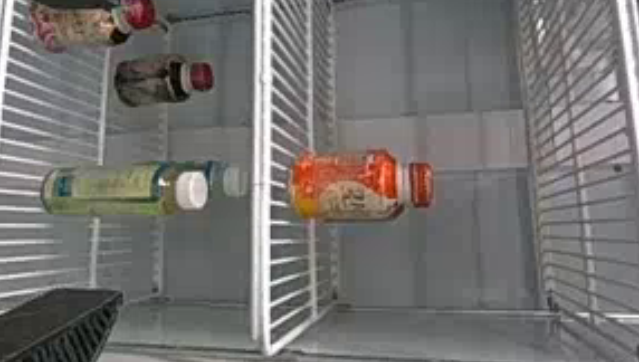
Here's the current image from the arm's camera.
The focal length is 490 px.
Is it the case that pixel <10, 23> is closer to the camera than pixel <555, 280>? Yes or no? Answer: Yes
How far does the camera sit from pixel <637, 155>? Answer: Around 34.8 centimetres
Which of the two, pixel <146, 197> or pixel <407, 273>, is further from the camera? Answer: Pixel <407, 273>
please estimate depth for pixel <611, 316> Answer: Around 42.7 centimetres
